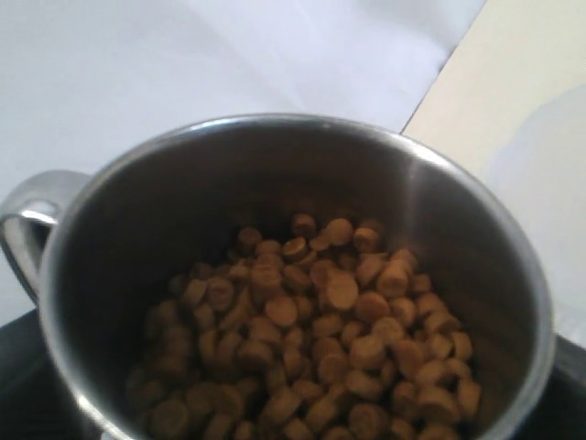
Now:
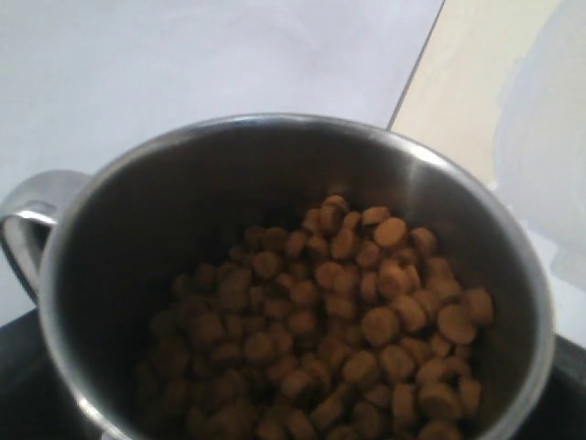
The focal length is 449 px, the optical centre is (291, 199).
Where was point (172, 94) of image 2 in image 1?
[178, 117]
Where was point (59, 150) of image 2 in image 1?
[54, 143]
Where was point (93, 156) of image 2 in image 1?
[86, 156]
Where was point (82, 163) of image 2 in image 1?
[73, 161]
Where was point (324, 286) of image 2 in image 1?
moved
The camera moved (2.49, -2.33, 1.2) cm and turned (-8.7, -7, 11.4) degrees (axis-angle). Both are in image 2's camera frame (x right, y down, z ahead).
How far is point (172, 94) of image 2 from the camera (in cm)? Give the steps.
Same point in image 1: (178, 117)
Lens distortion: small
Corrected for the turn = (178, 117) rotated by (8.7, 7, -11.4) degrees = (211, 67)
Shift in x = 211 - 172 = 39 px
Pixels from centre = 211 - 291 = -80 px
Depth = (focal length * move right - pixels from centre * move ahead) / shift = (449 * 2.49 - (-80) * 1.2) / 39 = (1118.01 - (-96)) / 39 = 1214.01 / 39 = 31.1 cm
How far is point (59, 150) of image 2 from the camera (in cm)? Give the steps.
Same point in image 1: (54, 143)
Lens distortion: small
Corrected for the turn = (54, 143) rotated by (8.7, 7, -11.4) degrees = (103, 119)
Shift in x = 103 - 59 = 44 px
Pixels from centre = 103 - 291 = -188 px
Depth = (focal length * move right - pixels from centre * move ahead) / shift = (449 * 2.49 - (-188) * 1.2) / 44 = (1118.01 - (-225.6)) / 44 = 1343.61 / 44 = 30.5 cm
